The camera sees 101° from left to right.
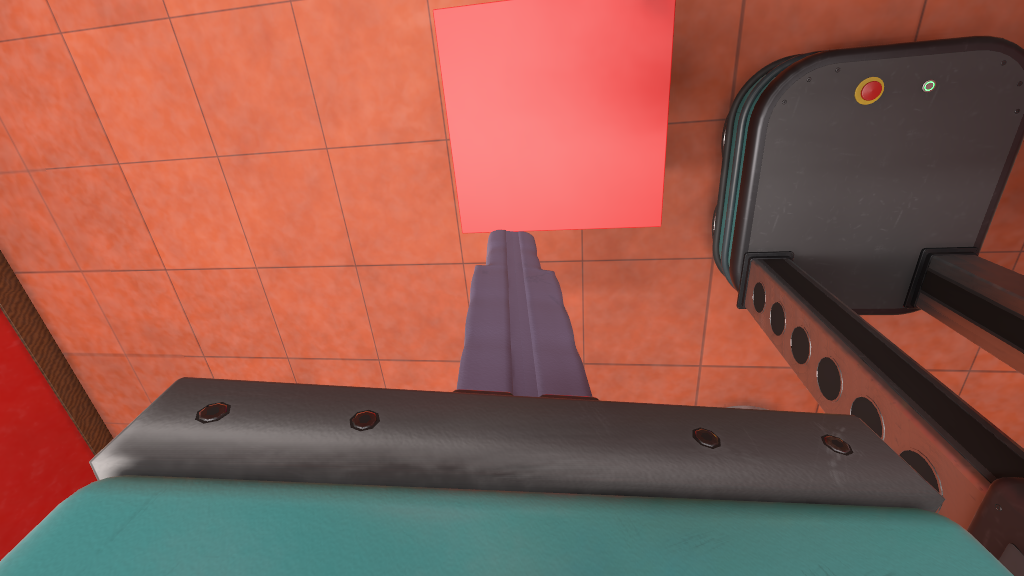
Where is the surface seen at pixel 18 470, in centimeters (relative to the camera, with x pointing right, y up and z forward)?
(-197.9, -73.2, 170.7)

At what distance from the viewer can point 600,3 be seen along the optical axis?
2.037 feet

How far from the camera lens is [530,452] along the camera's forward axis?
0.222 feet

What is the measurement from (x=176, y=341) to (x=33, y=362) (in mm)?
631

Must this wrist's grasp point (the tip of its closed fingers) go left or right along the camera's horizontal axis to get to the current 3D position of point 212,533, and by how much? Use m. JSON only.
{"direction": "left", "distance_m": 0.035}

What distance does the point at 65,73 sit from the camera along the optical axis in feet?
4.315

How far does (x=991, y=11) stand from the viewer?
3.067ft

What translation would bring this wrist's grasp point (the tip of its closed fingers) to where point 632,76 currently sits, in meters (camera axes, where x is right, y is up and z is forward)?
(0.186, 0.308, 0.446)

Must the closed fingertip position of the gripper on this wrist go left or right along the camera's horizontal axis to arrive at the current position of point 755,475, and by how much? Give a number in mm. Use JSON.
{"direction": "right", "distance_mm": 40}

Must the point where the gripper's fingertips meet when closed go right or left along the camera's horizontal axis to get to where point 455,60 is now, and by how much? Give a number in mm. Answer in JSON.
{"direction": "left", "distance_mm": 89}

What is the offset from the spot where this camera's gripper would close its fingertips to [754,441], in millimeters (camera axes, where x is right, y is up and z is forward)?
(44, -43, -133)

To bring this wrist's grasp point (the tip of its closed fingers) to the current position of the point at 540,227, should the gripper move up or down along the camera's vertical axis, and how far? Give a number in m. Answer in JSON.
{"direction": "up", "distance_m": 0.094}

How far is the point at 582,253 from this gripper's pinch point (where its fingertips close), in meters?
1.123

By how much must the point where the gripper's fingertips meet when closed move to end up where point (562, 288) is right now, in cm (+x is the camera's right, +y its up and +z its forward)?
(16.3, -1.8, 115.7)

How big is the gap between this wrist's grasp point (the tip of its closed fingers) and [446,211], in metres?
1.147

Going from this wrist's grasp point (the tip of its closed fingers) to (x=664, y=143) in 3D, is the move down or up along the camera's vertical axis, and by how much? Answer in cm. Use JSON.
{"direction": "up", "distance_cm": 21.6}

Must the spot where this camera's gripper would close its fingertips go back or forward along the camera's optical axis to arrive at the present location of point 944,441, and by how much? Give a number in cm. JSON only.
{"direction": "forward", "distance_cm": 24.7}

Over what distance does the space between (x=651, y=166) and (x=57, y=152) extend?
192.7 centimetres

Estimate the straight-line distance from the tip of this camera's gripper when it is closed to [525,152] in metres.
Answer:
0.559

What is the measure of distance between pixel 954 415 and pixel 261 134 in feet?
5.352
